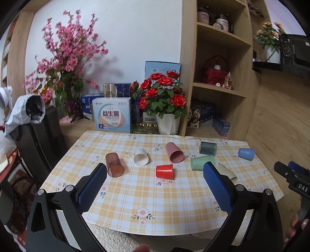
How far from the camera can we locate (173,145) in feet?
1.926

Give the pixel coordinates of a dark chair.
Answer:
(39, 139)

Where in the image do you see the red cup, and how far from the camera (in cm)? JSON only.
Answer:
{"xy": [165, 171], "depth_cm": 43.9}

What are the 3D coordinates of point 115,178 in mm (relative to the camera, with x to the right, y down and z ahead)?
(-160, 203, 444)

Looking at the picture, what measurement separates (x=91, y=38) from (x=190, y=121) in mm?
1182

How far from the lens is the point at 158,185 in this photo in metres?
0.432

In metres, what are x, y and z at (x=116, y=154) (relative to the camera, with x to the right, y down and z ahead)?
(-0.164, 0.113, 0.496)

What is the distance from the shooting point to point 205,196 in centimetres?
38.1

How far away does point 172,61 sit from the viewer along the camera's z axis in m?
0.873

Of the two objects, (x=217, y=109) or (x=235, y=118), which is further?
(x=217, y=109)

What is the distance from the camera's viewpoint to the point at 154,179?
1.507 ft

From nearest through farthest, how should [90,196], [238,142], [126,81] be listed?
[90,196], [238,142], [126,81]

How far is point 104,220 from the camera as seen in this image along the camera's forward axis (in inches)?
10.62

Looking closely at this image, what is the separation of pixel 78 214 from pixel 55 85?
110.8cm

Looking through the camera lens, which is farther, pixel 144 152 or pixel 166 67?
pixel 166 67

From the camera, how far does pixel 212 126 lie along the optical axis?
1026 mm

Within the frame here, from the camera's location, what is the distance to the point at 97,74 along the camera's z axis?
3.051 feet

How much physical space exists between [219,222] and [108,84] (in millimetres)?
1024

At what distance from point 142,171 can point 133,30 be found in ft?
3.463
